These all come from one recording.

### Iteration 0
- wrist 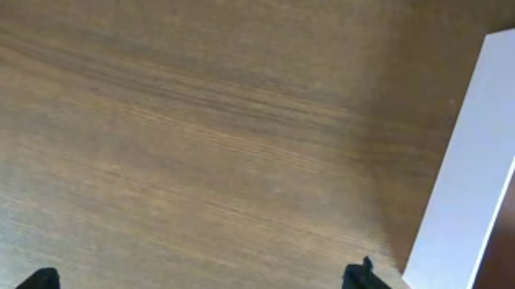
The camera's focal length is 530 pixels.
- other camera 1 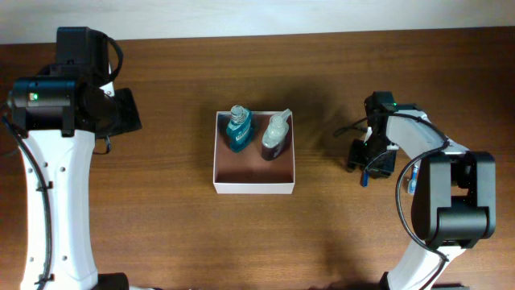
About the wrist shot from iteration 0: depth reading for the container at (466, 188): 35.7 centimeters

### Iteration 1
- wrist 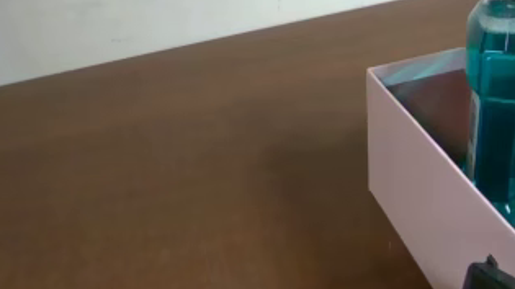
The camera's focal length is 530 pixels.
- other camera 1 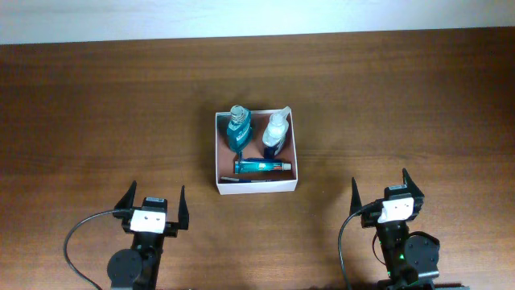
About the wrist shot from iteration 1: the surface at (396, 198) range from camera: 32.9 centimeters
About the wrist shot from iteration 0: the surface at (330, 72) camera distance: 39.5 centimeters
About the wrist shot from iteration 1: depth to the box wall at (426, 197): 28.0 centimeters
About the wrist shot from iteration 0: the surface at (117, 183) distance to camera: 39.7 centimeters
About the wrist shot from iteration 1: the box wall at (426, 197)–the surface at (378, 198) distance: 8.5 centimeters
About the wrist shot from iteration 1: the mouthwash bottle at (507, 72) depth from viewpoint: 25.3 centimeters
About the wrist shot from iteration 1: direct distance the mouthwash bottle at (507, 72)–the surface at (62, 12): 48.1 centimeters
